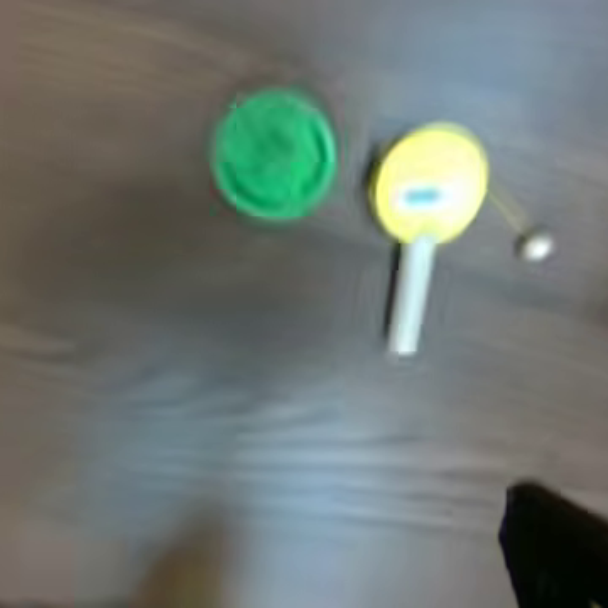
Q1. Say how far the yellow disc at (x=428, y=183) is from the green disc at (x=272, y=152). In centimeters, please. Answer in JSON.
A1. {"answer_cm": 7.1}

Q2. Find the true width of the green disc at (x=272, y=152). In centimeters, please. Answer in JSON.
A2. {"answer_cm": 5.5}

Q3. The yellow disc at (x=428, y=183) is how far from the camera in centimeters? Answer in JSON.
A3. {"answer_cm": 24.4}

